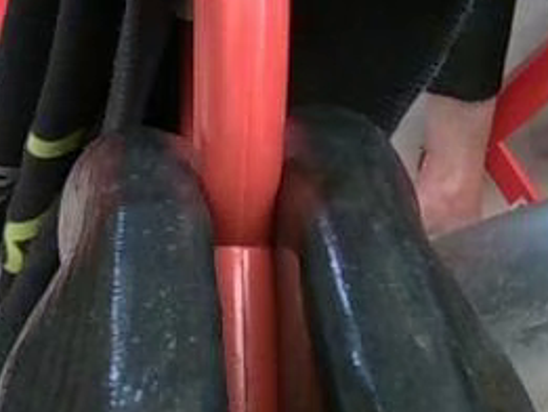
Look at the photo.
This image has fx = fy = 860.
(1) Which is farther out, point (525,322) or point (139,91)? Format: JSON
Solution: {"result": "point (525,322)"}
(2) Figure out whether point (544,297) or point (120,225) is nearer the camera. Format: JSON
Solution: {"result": "point (120,225)"}
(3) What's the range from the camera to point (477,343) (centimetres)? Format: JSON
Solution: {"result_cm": 6.8}
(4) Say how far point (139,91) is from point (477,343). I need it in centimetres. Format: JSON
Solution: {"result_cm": 6.8}
